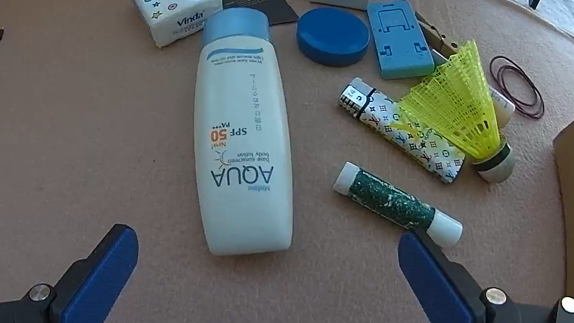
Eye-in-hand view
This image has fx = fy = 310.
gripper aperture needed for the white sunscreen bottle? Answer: 4.5 cm
